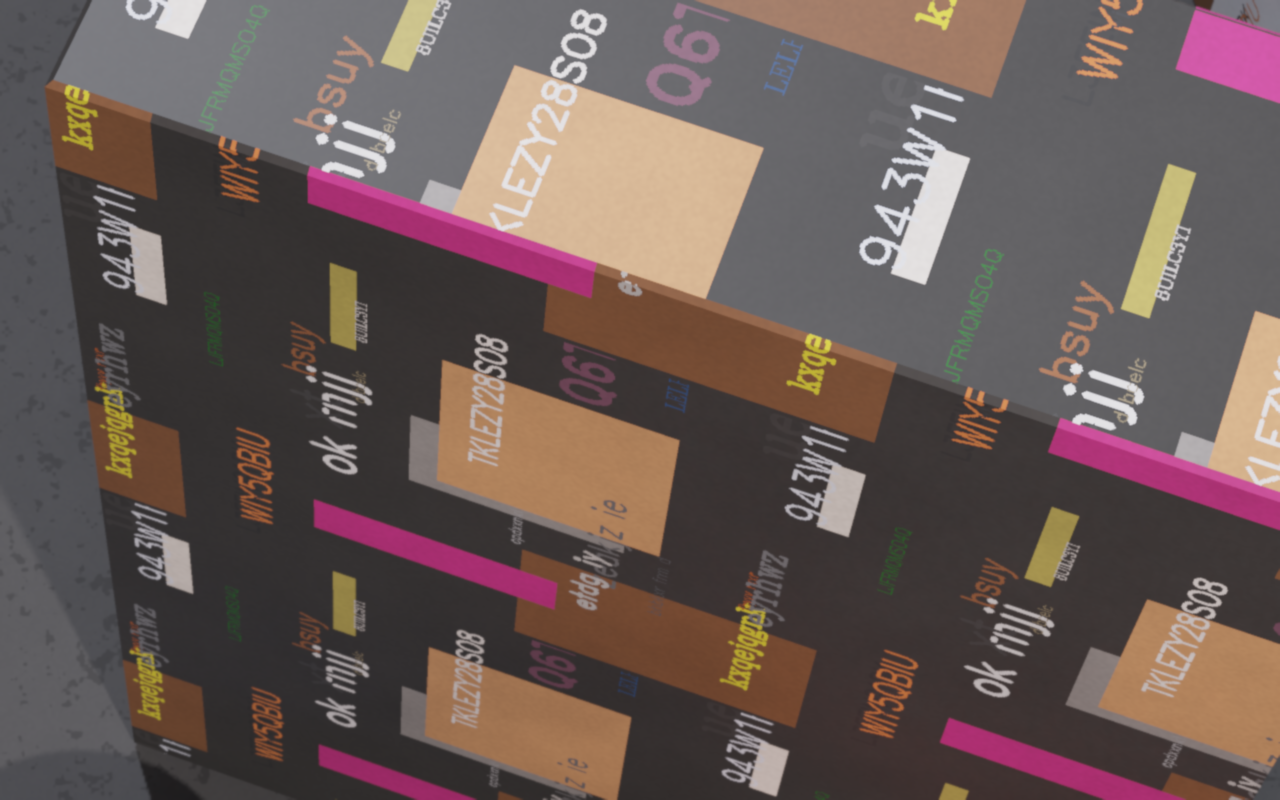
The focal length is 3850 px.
<question>How far away does the spot at pixel (633, 564) sit from the point where this was shot? Measure in cm. Leave out the unit.</question>
<answer>49.2</answer>
<question>Please report the distance between the lens and the spot at pixel (1039, 693). Measure in cm. Leave out the unit.</question>
<answer>48.5</answer>
<question>distance from camera to the spot at pixel (1066, 510)? Measure in cm. Leave out the unit.</question>
<answer>44.0</answer>
<question>From where this photo was taken, how far away is the spot at pixel (1231, 522)? Measure in cm. Leave out the unit.</question>
<answer>42.9</answer>
<question>Has the spot at pixel (930, 708) got more than 70 cm of space between it and the camera? Answer yes or no.</question>
<answer>no</answer>
<question>Checking: how far is the spot at pixel (206, 628) from my camera right now? Measure in cm. Leave out the unit.</question>
<answer>56.1</answer>
